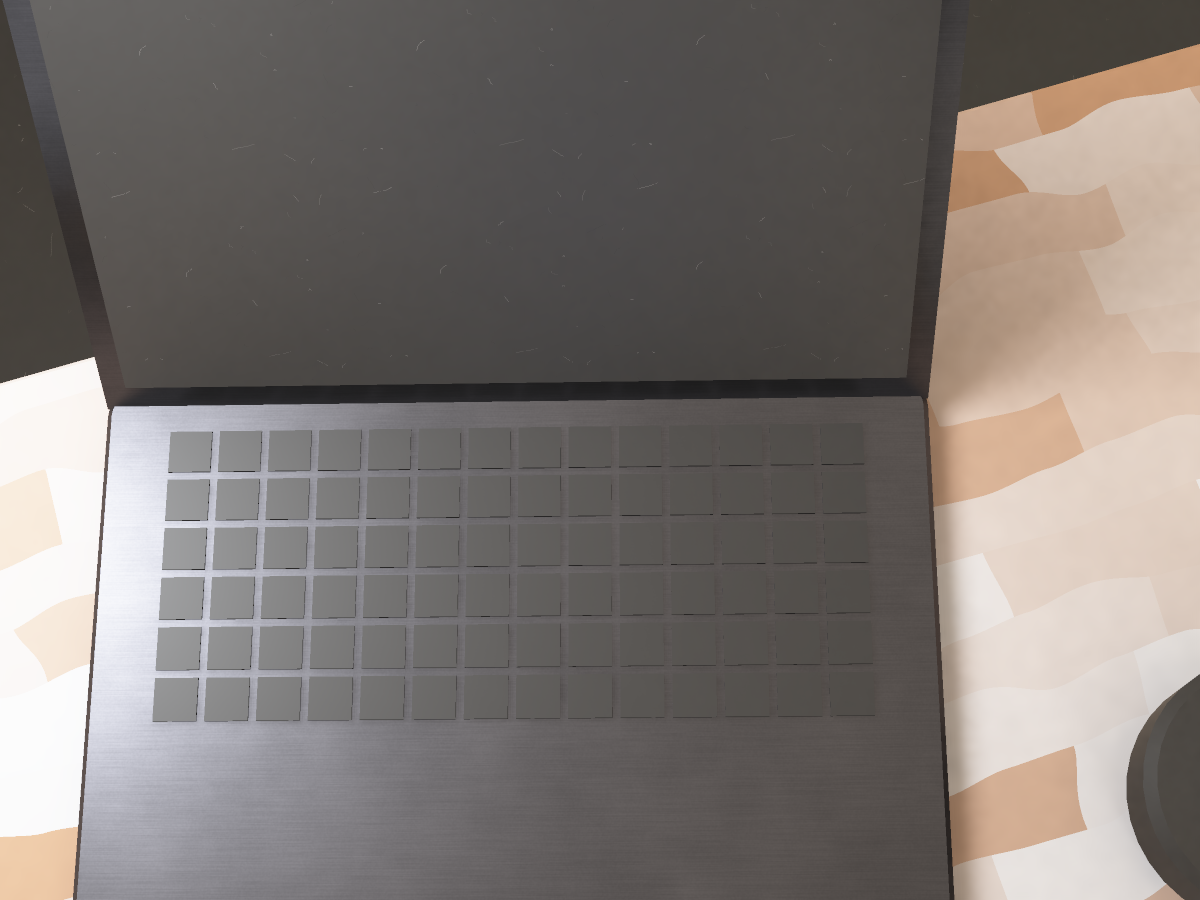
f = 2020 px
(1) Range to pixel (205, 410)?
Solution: It's about 77.5 cm away.
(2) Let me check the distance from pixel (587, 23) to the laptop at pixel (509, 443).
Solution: Looks like 17.5 cm.
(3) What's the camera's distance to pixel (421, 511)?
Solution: Around 75.9 cm.
